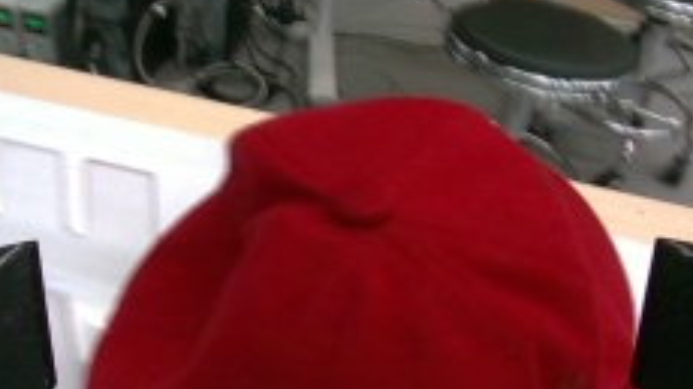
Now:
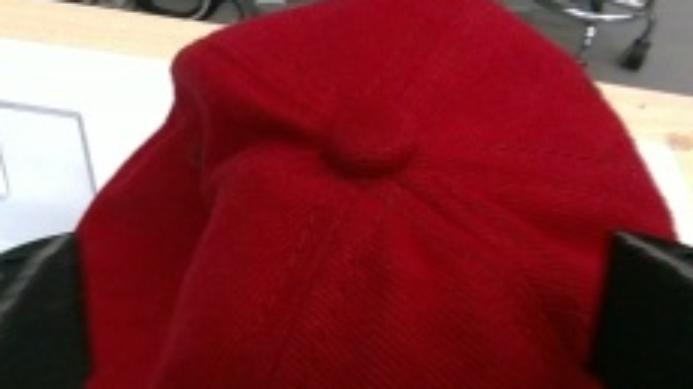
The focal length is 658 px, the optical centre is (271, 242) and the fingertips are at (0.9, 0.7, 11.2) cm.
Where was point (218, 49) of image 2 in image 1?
[263, 134]
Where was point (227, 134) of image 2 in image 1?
[264, 194]
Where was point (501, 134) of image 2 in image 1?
[462, 207]
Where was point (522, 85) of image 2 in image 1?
[485, 175]
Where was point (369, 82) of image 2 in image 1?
[369, 164]
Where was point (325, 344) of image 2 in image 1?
[312, 339]
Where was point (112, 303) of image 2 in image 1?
[167, 316]
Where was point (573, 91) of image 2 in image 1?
[524, 183]
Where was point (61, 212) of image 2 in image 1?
[127, 249]
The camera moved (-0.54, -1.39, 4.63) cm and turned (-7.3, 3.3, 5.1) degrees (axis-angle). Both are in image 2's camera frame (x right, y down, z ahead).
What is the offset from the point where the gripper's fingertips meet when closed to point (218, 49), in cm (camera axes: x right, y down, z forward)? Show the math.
In image 1: (263, 134)
Lens distortion: small
With the camera's turn undone = (263, 134) rotated by (7.3, -3.3, -5.1) degrees = (211, 48)
Shift in x = 211 - 218 = -7 px, too small to triangulate
Depth ≈ 14.3 cm
Right of the camera = (x - centre x) · depth / focal length = (218 - 271) · 14.3 / 658 = -1.2 cm
Down from the camera = (y - centre y) · depth / focal length = (49 - 242) · 14.3 / 658 = -4.2 cm
Offset = (right, down, depth) - fingertips = (-1.2, -4.2, 14.3) - (0.9, 0.7, 11.2) = (-2.1, -4.9, 3.1) cm
Would the fingertips close on that exact spot? no
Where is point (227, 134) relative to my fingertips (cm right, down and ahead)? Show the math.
In image 1: (264, 194)
Lens distortion: small
With the camera's turn undone = (264, 194) rotated by (7.3, -3.3, -5.1) degrees = (217, 111)
Shift in y = 111 - 134 = -23 px
Pixels from centre = 111 - 242 = -131 px
Depth = (focal length · move down - pixels from centre · move ahead) / shift = (658 · (-1.39) - (-131) · 4.63) / (-23) = (-914.62 - (-606.53)) / (-23) = -308.09 / (-23) = 13.4 cm
Right of the camera = (x - centre x) · depth / focal length = (227 - 271) · 13.4 / 658 = -0.9 cm
Down from the camera = (y - centre y) · depth / focal length = (134 - 242) · 13.4 / 658 = -2.2 cm
Offset = (right, down, depth) - fingertips = (-0.9, -2.2, 13.4) - (0.9, 0.7, 11.2) = (-1.8, -2.9, 2.2) cm
Would the fingertips close on that exact spot? no
